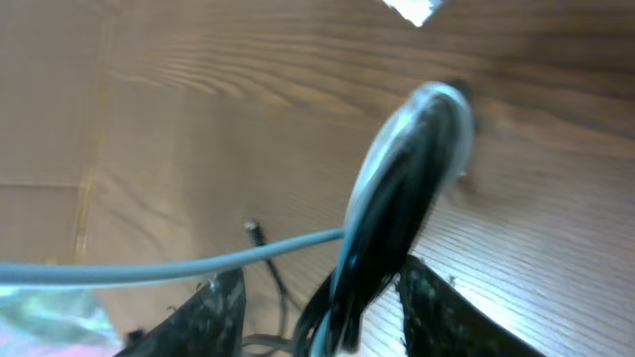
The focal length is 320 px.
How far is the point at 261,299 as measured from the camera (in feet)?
1.078

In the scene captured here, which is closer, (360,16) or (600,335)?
(600,335)

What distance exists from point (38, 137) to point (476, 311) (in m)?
0.830

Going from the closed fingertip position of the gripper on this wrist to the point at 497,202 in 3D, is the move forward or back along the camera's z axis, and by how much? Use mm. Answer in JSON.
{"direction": "forward", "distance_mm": 100}

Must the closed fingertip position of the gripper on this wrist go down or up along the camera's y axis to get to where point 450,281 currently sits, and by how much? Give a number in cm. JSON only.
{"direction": "down", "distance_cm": 3.3}

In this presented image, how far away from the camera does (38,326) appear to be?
74.0 centimetres

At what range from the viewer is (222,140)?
38.7 centimetres

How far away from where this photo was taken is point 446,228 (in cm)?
21.4

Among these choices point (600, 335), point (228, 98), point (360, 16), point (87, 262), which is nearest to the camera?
point (600, 335)

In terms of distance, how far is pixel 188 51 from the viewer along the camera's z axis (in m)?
0.456

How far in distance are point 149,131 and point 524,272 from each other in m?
0.537

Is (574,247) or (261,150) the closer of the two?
(574,247)

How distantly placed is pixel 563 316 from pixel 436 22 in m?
0.198

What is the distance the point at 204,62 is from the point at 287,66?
16.2 cm

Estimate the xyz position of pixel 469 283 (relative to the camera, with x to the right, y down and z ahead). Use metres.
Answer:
(0.098, 0.067, 0.203)

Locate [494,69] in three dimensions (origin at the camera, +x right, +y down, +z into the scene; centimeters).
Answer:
(11.3, -6.7, 20.0)

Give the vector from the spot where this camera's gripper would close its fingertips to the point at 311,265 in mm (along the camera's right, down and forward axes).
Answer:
(-3, 44, 194)

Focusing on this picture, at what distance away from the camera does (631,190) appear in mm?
158

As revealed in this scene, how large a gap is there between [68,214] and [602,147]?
35.25 inches

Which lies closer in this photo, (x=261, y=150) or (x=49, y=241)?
(x=261, y=150)

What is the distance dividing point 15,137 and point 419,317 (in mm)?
813

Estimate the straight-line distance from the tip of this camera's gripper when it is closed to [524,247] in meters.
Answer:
0.152

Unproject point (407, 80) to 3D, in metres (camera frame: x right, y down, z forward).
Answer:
(0.069, -0.071, 0.237)

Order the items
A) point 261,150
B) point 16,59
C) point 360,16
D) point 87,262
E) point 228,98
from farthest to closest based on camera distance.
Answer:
point 87,262 → point 16,59 → point 228,98 → point 261,150 → point 360,16

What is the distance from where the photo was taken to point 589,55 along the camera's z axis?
17.0 centimetres

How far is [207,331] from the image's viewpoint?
0.073 metres

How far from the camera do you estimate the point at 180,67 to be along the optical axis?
46.9cm
